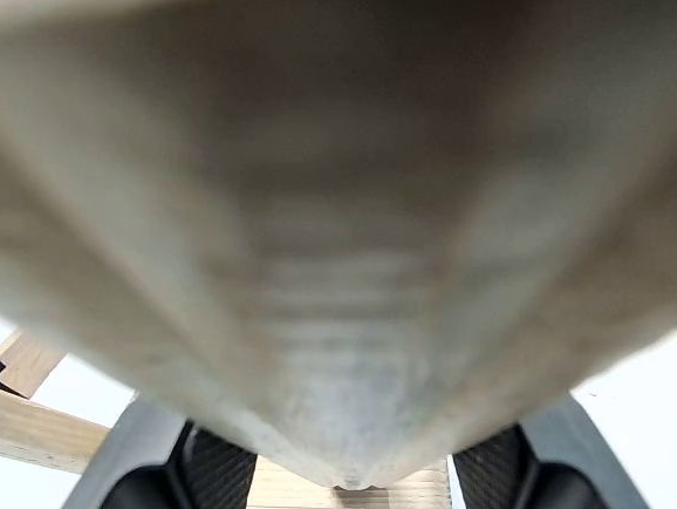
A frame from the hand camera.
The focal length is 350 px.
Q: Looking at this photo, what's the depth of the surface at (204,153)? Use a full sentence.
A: The camera sees the surface at (204,153) at a depth of 3.3 cm.
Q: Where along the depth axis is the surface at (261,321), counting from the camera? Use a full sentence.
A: The picture puts the surface at (261,321) at a depth of 4.3 cm.
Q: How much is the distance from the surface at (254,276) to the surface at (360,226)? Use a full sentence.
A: The straight-line distance between the surface at (254,276) and the surface at (360,226) is 1.3 cm.
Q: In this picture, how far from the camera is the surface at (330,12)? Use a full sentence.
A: In camera coordinates, the surface at (330,12) has a depth of 2.8 cm.
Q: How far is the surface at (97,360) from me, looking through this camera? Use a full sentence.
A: The depth of the surface at (97,360) is 4.9 cm.
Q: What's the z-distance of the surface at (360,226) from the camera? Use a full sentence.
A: From the look of it, the surface at (360,226) is 3.6 cm from the camera.
